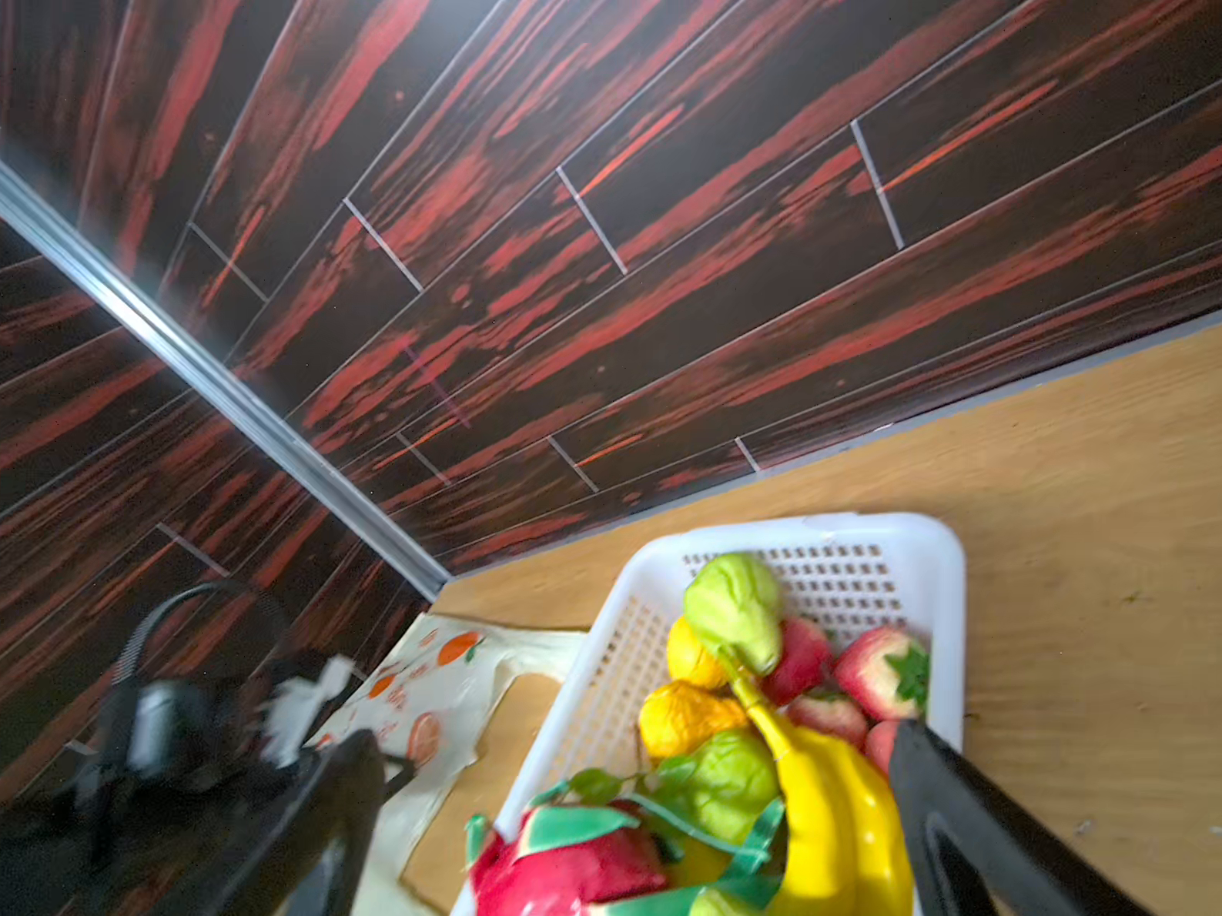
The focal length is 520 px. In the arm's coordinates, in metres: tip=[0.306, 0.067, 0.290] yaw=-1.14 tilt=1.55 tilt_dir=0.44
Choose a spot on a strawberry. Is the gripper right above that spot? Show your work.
Strawberry: at (881, 671)
Spot straight below the gripper: below the image
Error right in the image ≈ 0.033 m
Error up in the image ≈ 0.155 m
Image right, in the arm's axes = (cos(yaw), sin(yaw)) = (cos(-1.14), sin(-1.14)) = (0.418, -0.909)
Image up, in the arm's axes = (-sin(yaw), cos(yaw)) = (0.909, 0.418)
Move = error right × image right + error up × image up = 0.033 × (0.418, -0.909) + 0.155 × (0.909, 0.418) = (0.155, 0.035) m
Target = tip + move = (0.306, 0.067) + (0.155, 0.035) = (0.461, 0.102) m
Length of the move = √(0.155² + 0.035²) = 0.159 m
Lined up (within 0.02 m)? 0.159 ≥ 0.02, so no
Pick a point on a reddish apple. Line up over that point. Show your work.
Reddish apple: at (798, 671)
Spot straight below the gripper: below the image
Error right in the image ≈ -0.014 m
Error up in the image ≈ 0.179 m
Image right, in the arm's axes = (cos(yaw), sin(yaw)) = (cos(-1.14), sin(-1.14)) = (0.418, -0.909)
Image up, in the arm's axes = (-sin(yaw), cos(yaw)) = (0.909, 0.418)
Move = error right × image right + error up × image up = -0.014 × (0.418, -0.909) + 0.179 × (0.909, 0.418) = (0.157, 0.088) m
Target = tip + move = (0.306, 0.067) + (0.157, 0.088) = (0.463, 0.155) m
Length of the move = √(0.157² + 0.088²) = 0.180 m
Lined up already (within 0.02 m)? 0.180 ≥ 0.02, so no
